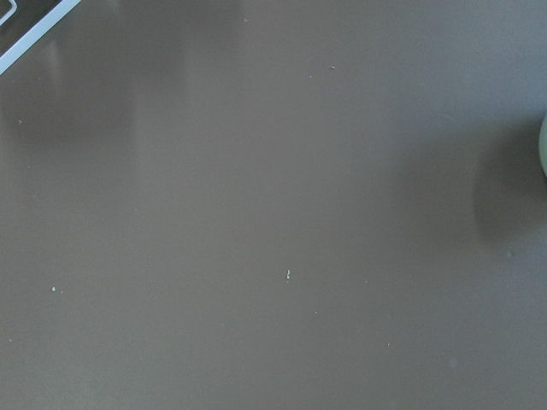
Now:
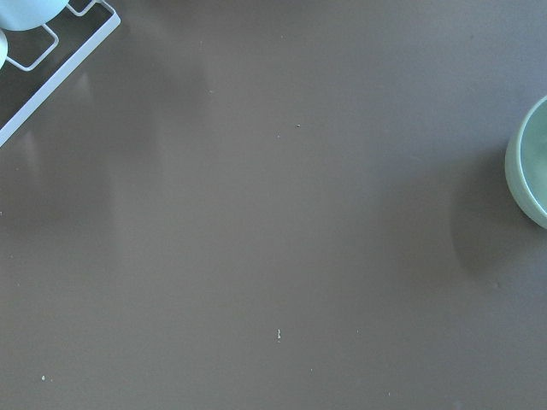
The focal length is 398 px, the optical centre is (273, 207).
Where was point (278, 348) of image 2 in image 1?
[285, 288]
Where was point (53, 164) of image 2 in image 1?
[76, 78]
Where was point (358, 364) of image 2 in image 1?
[362, 313]
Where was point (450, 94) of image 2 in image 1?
[496, 53]
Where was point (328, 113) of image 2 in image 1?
[366, 58]
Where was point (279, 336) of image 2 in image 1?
[288, 276]
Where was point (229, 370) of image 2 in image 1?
[235, 303]
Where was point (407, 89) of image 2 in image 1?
[451, 42]
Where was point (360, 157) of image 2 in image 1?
[392, 108]
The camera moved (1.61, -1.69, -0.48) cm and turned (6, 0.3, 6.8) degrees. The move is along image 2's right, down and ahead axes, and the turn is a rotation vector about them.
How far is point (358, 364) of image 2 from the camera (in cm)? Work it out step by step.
In image 1: (362, 313)
Lens distortion: small
Corrected for the turn = (362, 313) rotated by (-6, -0.3, -6.8) degrees = (378, 347)
Parallax in x = 378 - 358 = 20 px
Pixels from centre = 378 - 273 = 105 px
Depth = (focal length * move right - pixels from centre * move ahead) / parallax = (398 * 1.61 - 105 * (-0.48)) / 20 = (640.78 - (-50.4)) / 20 = 691.18 / 20 = 34.6 cm
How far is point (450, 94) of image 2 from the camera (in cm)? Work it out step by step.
In image 1: (496, 53)
Lens distortion: small
Corrected for the turn = (496, 53) rotated by (-6, -0.3, -6.8) degrees = (469, 76)
Parallax in x = 469 - 450 = 19 px
Pixels from centre = 469 - 273 = 196 px
Depth = (focal length * move right - pixels from centre * move ahead) / parallax = (398 * 1.61 - 196 * (-0.48)) / 19 = (640.78 - (-94.08)) / 19 = 734.86 / 19 = 38.7 cm
